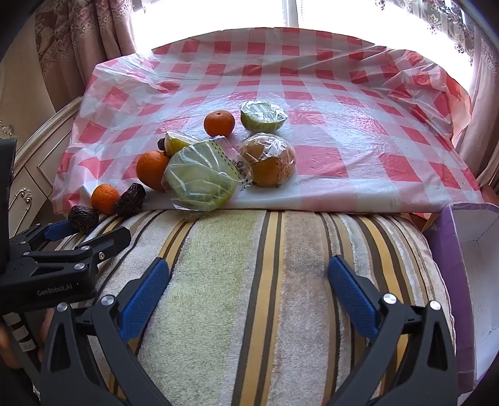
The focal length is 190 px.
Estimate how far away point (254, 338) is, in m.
0.07
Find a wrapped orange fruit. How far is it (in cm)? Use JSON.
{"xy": [268, 159], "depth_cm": 16.8}
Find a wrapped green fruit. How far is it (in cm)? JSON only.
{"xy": [199, 180], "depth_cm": 15.1}
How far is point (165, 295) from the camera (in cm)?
9.1
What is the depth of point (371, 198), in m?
0.16
